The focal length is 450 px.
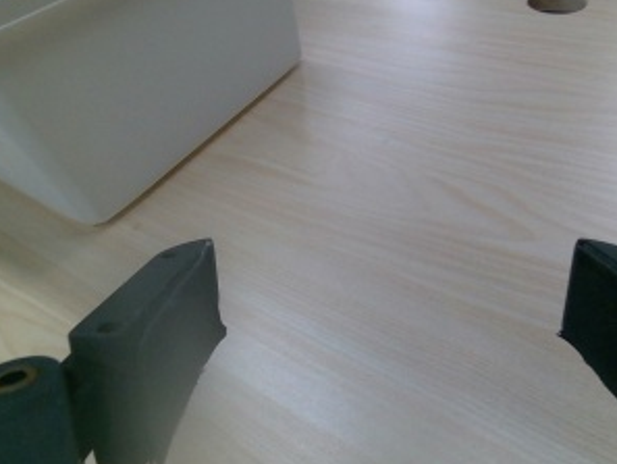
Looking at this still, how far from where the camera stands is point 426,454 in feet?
0.54

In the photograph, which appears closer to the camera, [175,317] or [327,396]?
[175,317]

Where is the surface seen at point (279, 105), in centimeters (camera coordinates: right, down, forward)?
(-2.1, -9.4, 33.8)

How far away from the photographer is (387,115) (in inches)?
12.15

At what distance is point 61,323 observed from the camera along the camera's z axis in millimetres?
237

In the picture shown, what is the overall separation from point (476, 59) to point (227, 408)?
30.2 cm

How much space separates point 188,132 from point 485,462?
24.6 centimetres

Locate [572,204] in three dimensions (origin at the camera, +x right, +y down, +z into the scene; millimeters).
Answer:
(141, -14, 229)

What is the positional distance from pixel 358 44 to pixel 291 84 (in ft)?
0.25

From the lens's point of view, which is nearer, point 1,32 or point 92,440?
point 92,440

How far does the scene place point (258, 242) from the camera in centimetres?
25.1

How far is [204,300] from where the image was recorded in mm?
95

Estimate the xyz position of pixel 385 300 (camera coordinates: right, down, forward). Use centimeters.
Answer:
(3.7, 3.2, 21.1)

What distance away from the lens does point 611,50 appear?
0.32 meters

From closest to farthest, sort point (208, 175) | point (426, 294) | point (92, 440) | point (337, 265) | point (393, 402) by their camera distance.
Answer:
point (92, 440) → point (393, 402) → point (426, 294) → point (337, 265) → point (208, 175)

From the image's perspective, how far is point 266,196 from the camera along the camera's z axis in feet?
0.90

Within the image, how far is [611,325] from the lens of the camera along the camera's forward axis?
0.08 m

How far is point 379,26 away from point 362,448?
355 mm

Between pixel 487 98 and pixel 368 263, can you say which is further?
pixel 487 98

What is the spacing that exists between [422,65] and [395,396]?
261mm

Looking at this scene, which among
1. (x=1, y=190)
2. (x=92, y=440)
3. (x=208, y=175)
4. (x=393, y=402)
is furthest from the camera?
(x=1, y=190)

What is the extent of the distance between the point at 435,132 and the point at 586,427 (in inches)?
7.49

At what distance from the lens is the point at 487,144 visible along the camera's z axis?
0.890 feet
